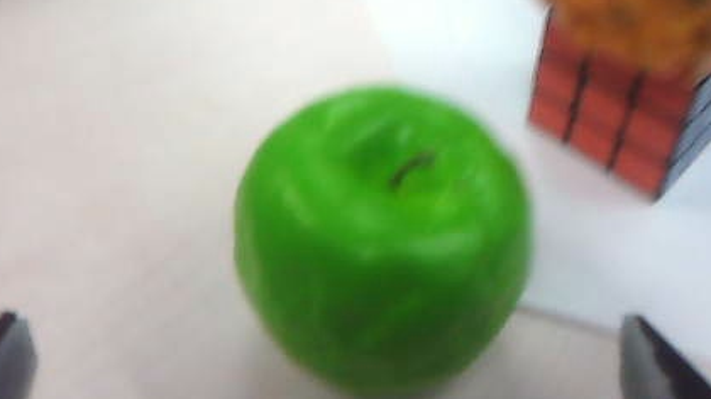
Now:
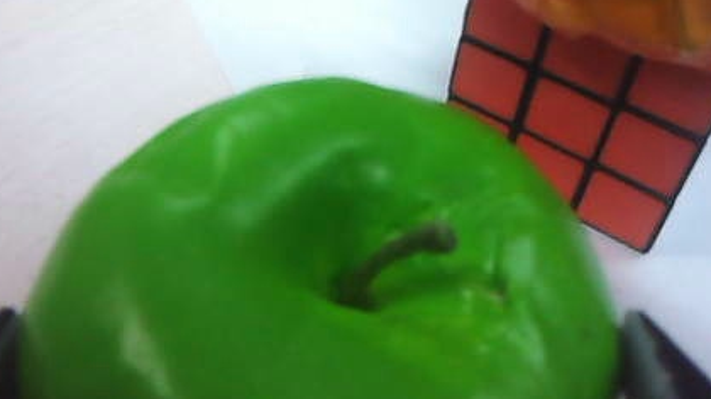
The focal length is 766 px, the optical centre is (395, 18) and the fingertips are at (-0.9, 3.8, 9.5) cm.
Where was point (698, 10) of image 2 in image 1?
[652, 43]
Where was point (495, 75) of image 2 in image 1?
[560, 76]
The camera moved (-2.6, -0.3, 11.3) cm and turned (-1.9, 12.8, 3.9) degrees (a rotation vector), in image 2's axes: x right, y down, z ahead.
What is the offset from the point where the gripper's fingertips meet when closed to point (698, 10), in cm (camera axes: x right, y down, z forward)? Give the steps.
In image 1: (652, 43)
Lens distortion: small
With the camera's turn undone = (652, 43) rotated by (1.9, -12.8, -3.9) degrees = (472, 6)
Parallax in x = 472 − 698 = -226 px
Pixels from centre = 472 − 395 = 77 px
Depth = (focal length × move right − pixels from centre × move ahead) ÷ parallax = (766 × (-2.6) − 77 × 11.3) ÷ (-226) = (-1991.6 − 870.1) ÷ (-226) = -2861.7 ÷ (-226) = 12.7 cm
Right of the camera = (x − centre x) × depth ÷ focal length = (698 − 395) × 12.7 ÷ 766 = 5.0 cm
Down from the camera = (y − centre y) × depth ÷ focal length = (10 − 18) × 12.7 ÷ 766 = -0.1 cm
From the fingertips = (right, down, depth) − fingertips = (5.0, -0.1, 12.7) − (-0.9, 3.8, 9.5) = (5.9, -3.9, 3.2) cm
If I closed now, would that point be between the fingertips? no
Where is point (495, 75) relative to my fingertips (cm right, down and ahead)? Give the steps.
In image 1: (560, 76)
Lens distortion: small
With the camera's turn undone = (560, 76) rotated by (1.9, -12.8, -3.9) degrees = (389, 44)
Parallax in x = 389 − 495 = -106 px
Pixels from centre = 389 − 395 = -6 px
Depth = (focal length × move right − pixels from centre × move ahead) ÷ parallax = (766 × (-2.6) − (-6) × 11.3) ÷ (-106) = (-1991.6 − (-67.8)) ÷ (-106) = -1923.8 ÷ (-106) = 18.1 cm
Right of the camera = (x − centre x) × depth ÷ focal length = (495 − 395) × 18.1 ÷ 766 = 2.4 cm
Down from the camera = (y − centre y) × depth ÷ focal length = (75 − 18) × 18.1 ÷ 766 = 1.3 cm
From the fingertips = (right, down, depth) − fingertips = (2.4, 1.3, 18.1) − (-0.9, 3.8, 9.5) = (3.3, -2.5, 8.6) cm
If I closed now, would that point be between the fingertips? no
